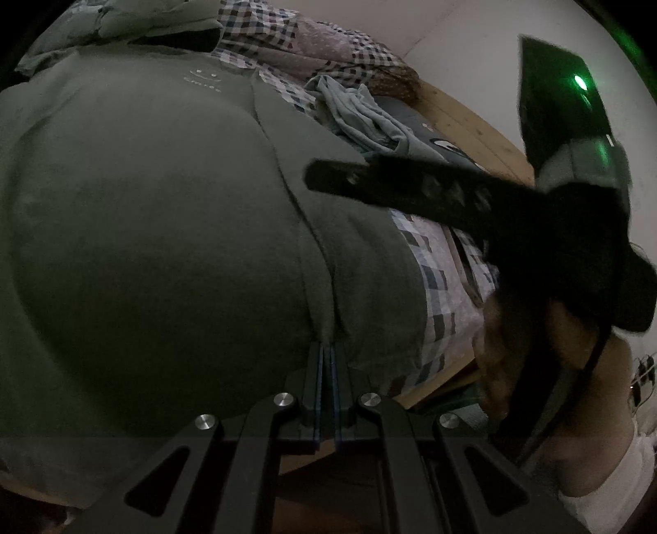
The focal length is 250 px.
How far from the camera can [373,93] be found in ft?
2.81

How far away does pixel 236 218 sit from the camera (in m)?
0.11

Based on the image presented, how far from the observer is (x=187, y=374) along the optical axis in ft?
0.27

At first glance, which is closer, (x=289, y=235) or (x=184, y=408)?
(x=184, y=408)

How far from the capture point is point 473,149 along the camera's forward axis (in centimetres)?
82.1

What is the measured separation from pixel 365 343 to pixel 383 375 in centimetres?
3.0

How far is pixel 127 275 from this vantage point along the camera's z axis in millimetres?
69

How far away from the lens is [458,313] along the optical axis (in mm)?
257

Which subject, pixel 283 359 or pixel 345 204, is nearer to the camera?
pixel 283 359

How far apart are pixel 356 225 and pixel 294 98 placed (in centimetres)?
40.8

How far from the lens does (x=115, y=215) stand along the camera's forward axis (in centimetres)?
7.0

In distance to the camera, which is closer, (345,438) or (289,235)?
(345,438)

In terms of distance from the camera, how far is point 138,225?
76 mm

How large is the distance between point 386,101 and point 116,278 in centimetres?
116.4

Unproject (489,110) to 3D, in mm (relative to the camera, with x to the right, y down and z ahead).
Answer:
(742, -783, 743)

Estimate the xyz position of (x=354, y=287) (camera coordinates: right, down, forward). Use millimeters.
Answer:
(17, 1, 140)

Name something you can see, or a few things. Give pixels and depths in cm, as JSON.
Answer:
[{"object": "dark green T-shirt", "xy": [164, 226], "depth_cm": 8.4}]
